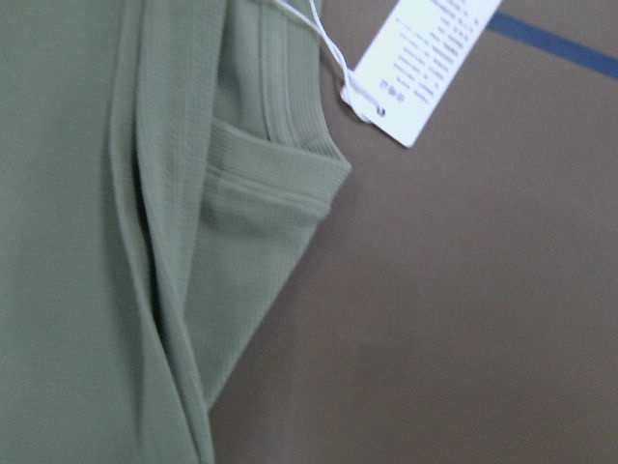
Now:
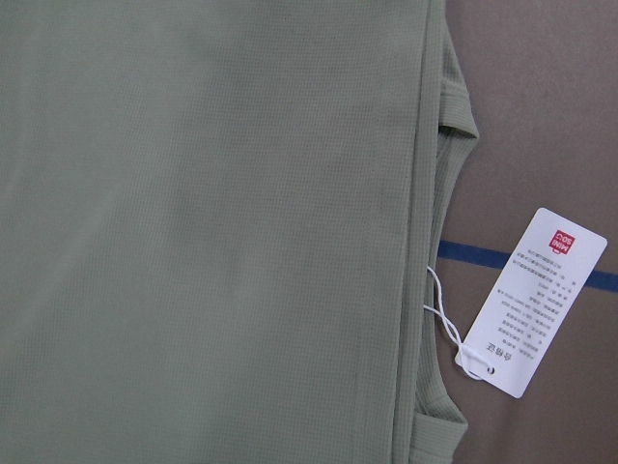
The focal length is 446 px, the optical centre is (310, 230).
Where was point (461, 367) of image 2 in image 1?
[348, 106]
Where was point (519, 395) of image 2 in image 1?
[409, 144]
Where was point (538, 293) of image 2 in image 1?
[438, 28]
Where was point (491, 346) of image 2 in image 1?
[384, 83]
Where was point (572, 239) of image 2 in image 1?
out of view
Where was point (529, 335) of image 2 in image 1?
[426, 76]
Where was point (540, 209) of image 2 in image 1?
out of view
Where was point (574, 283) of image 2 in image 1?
[476, 22]
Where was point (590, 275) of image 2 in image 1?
[492, 18]
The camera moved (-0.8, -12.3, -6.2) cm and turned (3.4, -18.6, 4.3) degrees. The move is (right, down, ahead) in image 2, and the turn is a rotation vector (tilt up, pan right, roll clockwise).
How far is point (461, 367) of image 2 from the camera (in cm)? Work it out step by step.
In image 1: (348, 106)
Lens distortion: small
Corrected for the turn = (348, 106) rotated by (-3.4, 18.6, -4.3) degrees = (492, 117)
Parallax in y = 117 - 367 = -250 px
Pixels from centre = 117 - 230 = -113 px
Depth = (focal length * move down - pixels from centre * move ahead) / parallax = (446 * (-12.3) - (-113) * (-6.2)) / (-250) = (-5485.8 - 700.6) / (-250) = -6186.4 / (-250) = 24.7 cm
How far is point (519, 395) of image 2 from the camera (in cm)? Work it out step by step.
In image 1: (409, 144)
Lens distortion: small
Corrected for the turn = (409, 144) rotated by (-3.4, 18.6, -4.3) degrees = (570, 148)
Parallax in y = 148 - 395 = -247 px
Pixels from centre = 148 - 230 = -82 px
Depth = (focal length * move down - pixels from centre * move ahead) / parallax = (446 * (-12.3) - (-82) * (-6.2)) / (-247) = (-5485.8 - 508.4) / (-247) = -5994.2 / (-247) = 24.3 cm
